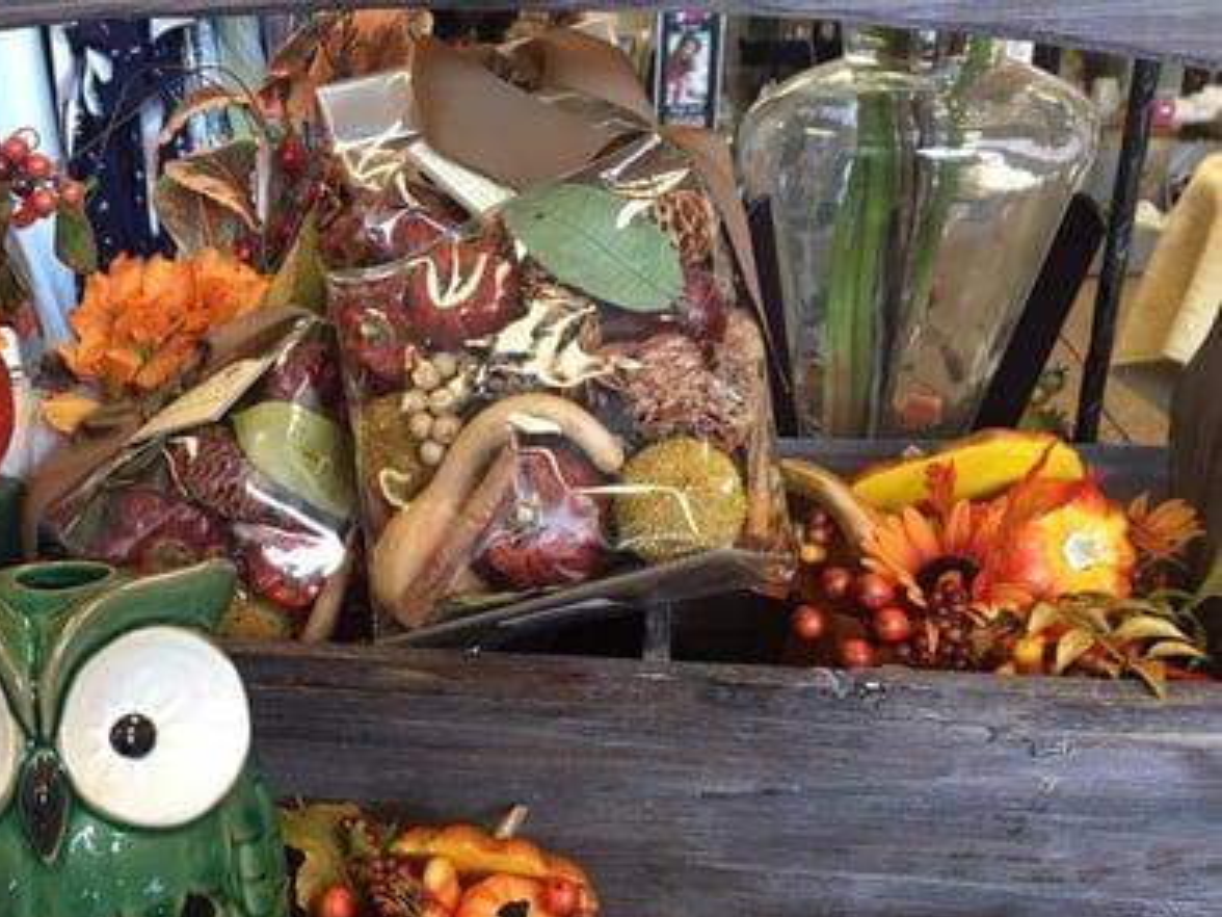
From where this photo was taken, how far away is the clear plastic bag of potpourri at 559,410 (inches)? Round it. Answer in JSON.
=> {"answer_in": 40}
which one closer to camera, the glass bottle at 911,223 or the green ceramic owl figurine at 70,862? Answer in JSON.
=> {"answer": "green ceramic owl figurine"}
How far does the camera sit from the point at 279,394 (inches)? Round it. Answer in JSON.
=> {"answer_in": 43}
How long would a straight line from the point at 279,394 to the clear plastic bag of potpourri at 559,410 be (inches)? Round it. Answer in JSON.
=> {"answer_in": 5}
